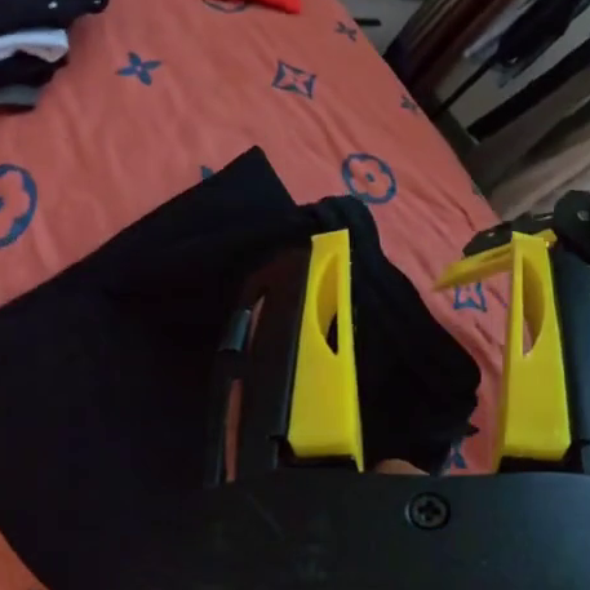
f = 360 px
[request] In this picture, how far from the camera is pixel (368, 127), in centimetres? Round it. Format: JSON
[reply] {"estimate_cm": 39}
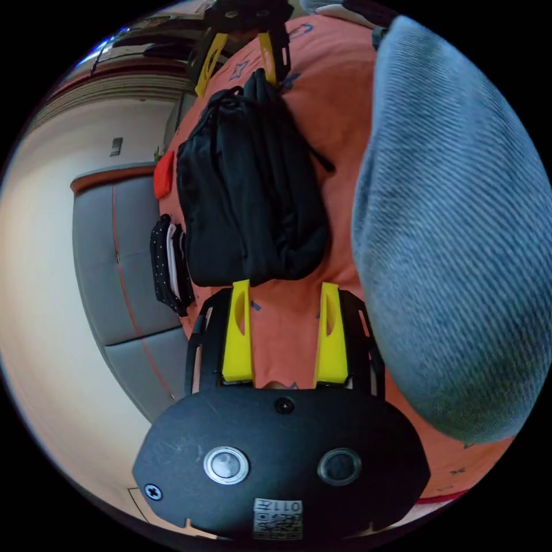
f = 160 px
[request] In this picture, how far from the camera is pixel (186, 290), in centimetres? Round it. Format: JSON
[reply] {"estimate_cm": 50}
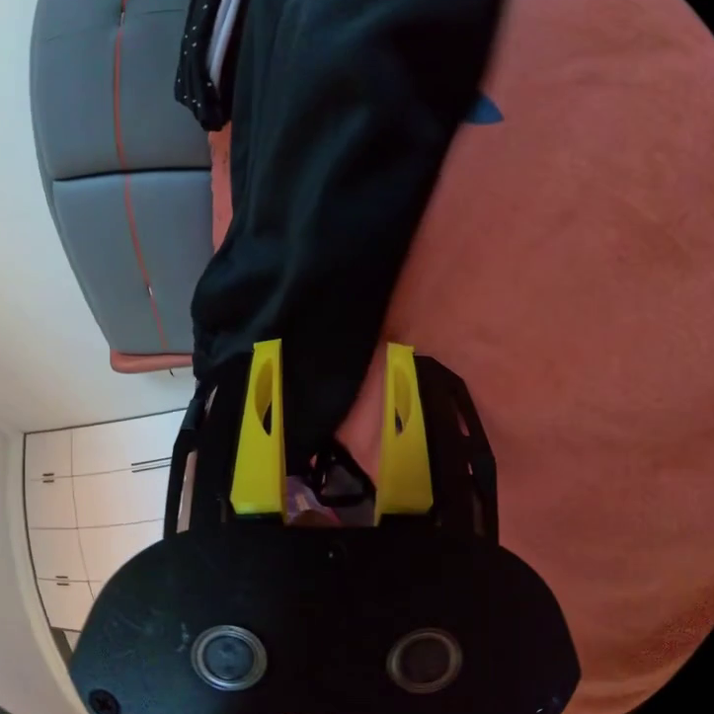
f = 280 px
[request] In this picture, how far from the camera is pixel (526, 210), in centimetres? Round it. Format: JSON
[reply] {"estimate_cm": 7}
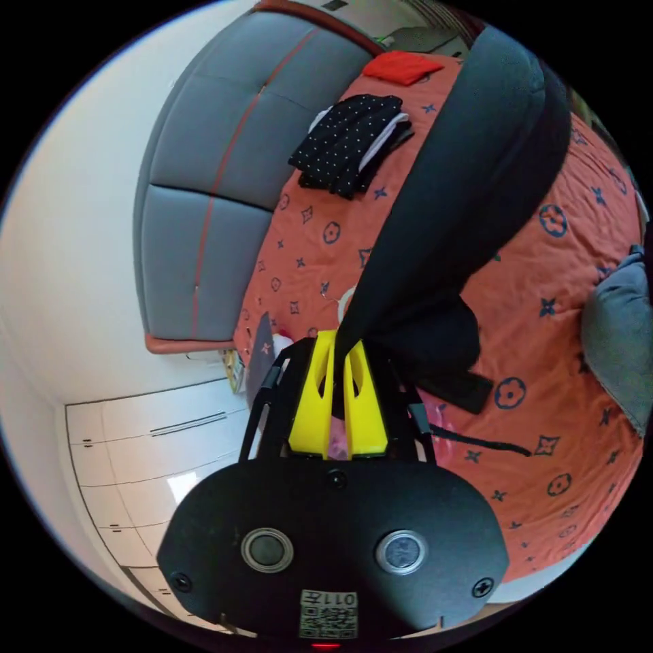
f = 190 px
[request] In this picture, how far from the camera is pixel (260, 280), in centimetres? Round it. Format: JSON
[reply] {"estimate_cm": 83}
